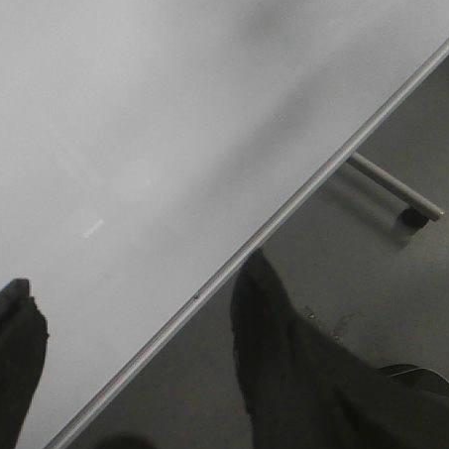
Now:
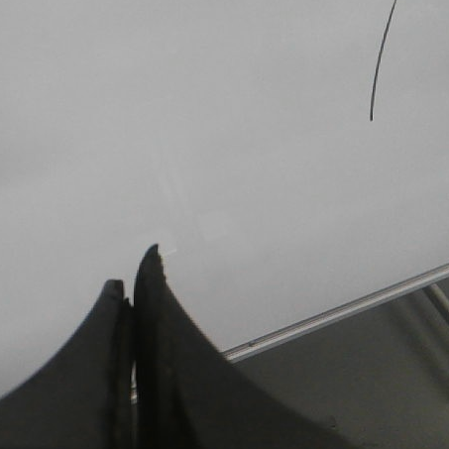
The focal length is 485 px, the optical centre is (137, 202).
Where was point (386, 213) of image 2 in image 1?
[276, 118]
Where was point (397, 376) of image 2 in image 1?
[352, 248]
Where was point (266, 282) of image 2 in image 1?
[187, 232]
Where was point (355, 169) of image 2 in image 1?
[230, 88]
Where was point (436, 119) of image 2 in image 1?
[290, 6]
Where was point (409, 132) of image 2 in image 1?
[269, 29]
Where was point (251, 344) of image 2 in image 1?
[197, 295]
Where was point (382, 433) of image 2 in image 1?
[356, 305]
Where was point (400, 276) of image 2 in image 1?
[313, 171]
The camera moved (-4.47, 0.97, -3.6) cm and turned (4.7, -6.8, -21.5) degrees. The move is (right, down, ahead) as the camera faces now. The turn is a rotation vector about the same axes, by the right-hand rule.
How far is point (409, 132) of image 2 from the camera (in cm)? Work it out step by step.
In image 1: (269, 29)
Lens distortion: small
Without the rotation = (269, 29) rotated by (-4.7, 6.8, 21.5) degrees = (378, 137)
Shift in x = 378 - 409 = -31 px
Pixels from centre = 378 - 137 = 241 px
Depth = (focal length * move right - pixels from centre * move ahead) / shift = (485 * (-4.47) - 241 * (-3.6)) / (-31) = (-2167.95 - (-867.6)) / (-31) = -1300.35 / (-31) = 41.9 cm
